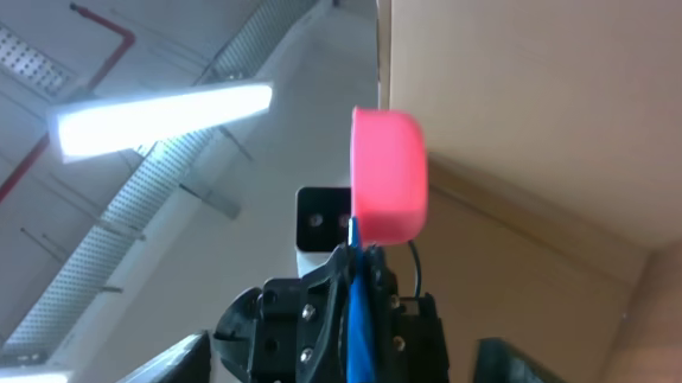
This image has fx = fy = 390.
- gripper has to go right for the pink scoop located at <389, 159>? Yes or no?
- yes
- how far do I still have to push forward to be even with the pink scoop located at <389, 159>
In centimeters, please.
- ~10 centimeters
